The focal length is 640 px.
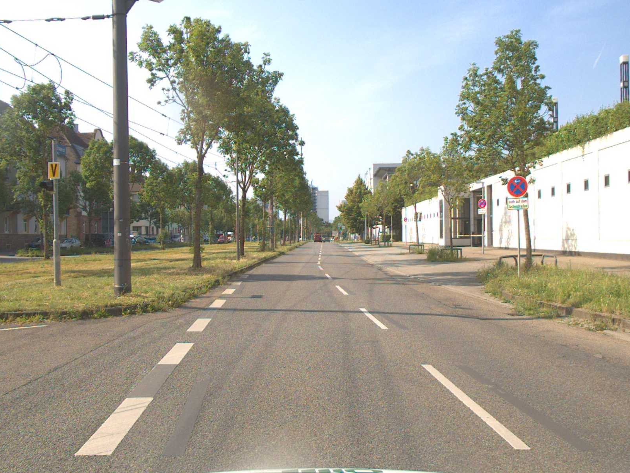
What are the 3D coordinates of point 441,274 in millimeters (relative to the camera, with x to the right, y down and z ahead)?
(5067, 1436, 25714)

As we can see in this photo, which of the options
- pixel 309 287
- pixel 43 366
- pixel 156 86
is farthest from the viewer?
pixel 156 86

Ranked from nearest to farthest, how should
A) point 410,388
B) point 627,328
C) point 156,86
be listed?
1. point 410,388
2. point 627,328
3. point 156,86

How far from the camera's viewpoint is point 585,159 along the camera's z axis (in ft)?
110

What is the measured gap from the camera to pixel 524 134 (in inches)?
831

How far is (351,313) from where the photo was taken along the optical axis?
13.2m

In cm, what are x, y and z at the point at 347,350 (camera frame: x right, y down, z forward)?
(45, 152, 894)

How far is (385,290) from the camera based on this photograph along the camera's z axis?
1912 cm

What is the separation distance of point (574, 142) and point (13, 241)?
207 feet

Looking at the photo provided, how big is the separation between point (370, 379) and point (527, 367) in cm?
218

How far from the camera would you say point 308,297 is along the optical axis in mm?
16526

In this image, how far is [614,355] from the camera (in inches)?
346

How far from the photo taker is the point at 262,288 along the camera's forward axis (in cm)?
1922

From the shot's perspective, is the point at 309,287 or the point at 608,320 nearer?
the point at 608,320

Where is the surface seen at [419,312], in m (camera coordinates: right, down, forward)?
(2.23, 1.54, 13.60)

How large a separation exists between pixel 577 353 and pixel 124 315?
7624 millimetres

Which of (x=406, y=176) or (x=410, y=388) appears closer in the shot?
(x=410, y=388)

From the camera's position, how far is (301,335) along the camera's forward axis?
10077mm

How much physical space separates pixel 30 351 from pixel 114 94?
249 inches

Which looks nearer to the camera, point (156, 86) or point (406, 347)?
point (406, 347)

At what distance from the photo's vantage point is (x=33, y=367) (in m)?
7.49

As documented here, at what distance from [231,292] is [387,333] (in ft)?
26.2

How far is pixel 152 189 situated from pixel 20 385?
54.6 meters
